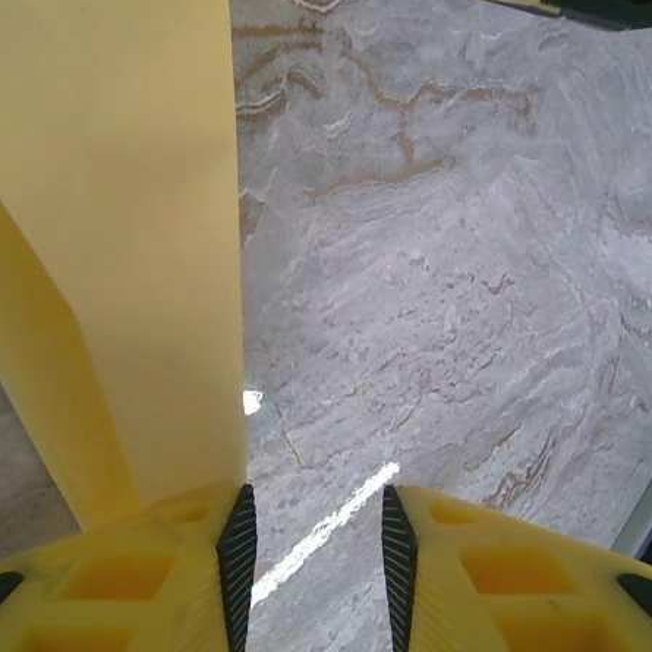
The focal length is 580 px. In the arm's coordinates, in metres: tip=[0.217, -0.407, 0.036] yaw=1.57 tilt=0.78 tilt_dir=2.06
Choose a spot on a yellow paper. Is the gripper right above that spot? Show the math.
Yellow paper: pixel (37, 95)
Where the gripper would land: (245, 477)
Error right in the picture ≈ -0.035 m
Error up in the picture ≈ 0.064 m
Picture right, in the arm's axes = (cos(yaw), sin(yaw)) = (cos(1.57), sin(1.57)) = (0.001, 1.000)
Picture up, in the arm's axes = (-sin(yaw), cos(yaw)) = (-1.000, 0.001)
Move = error right × picture right + error up × picture up = -0.035 × (0.001, 1.000) + 0.064 × (-1.000, 0.001) = (-0.064, -0.035) m
Goal = tip + move = (0.217, -0.407) + (-0.064, -0.035) = (0.153, -0.442) m
Distance to move = √((-0.064)² + (-0.035)²) = 0.073 m
Lined up (within 0.02 m)? 0.073 ≥ 0.02, so no
